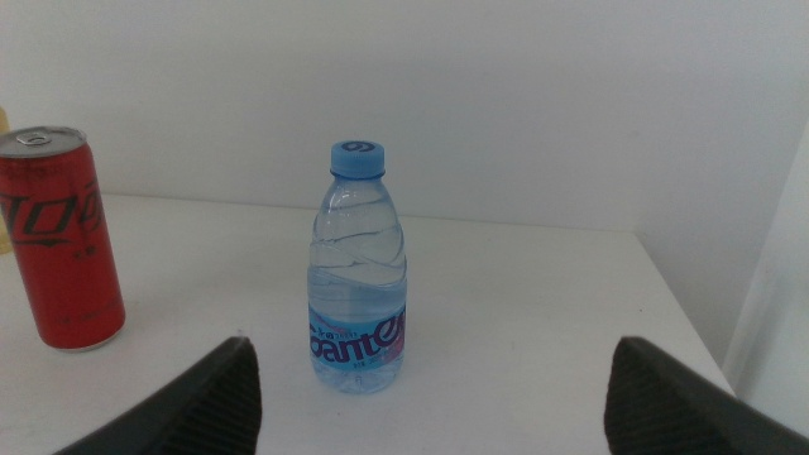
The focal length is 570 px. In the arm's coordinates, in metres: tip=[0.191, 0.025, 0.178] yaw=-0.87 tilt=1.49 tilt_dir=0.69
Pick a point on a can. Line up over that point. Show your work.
Can: at (58, 240)
Going straight down, the gripper lands: below the image
Gap right in the image ≈ -0.220 m
Gap up in the image ≈ 0.235 m
Image right, in the arm's axes = (cos(yaw), sin(yaw)) = (cos(-0.87), sin(-0.87)) = (0.645, -0.764)
Image up, in the arm's axes = (-sin(yaw), cos(yaw)) = (0.764, 0.645)
Move = gap right × image right + gap up × image up = -0.220 × (0.645, -0.764) + 0.235 × (0.764, 0.645) = (0.038, 0.320) m
Target = tip + move = (0.191, 0.025) + (0.038, 0.320) = (0.229, 0.345) m
Distance to move = √(0.038² + 0.320²) = 0.322 m
Already lined up (within 0.02 m)? 0.322 ≥ 0.02, so no
